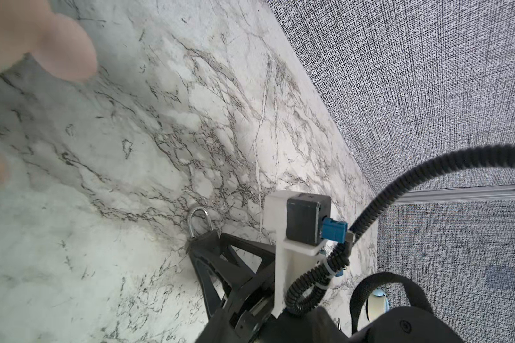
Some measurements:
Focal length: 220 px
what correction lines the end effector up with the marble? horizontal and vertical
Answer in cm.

8.0 cm left / 5.0 cm up

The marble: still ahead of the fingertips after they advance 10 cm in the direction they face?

yes

